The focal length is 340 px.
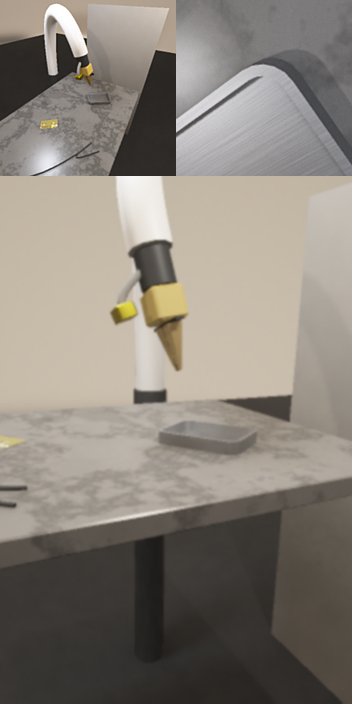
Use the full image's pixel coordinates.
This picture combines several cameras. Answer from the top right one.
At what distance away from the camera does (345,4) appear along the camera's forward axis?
0.18m

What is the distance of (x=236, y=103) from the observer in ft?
0.70

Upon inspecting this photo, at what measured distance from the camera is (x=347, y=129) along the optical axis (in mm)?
201

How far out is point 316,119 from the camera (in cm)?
18.2

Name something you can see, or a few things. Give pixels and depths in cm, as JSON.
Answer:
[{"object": "tray", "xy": [247, 173], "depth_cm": 22.4}]
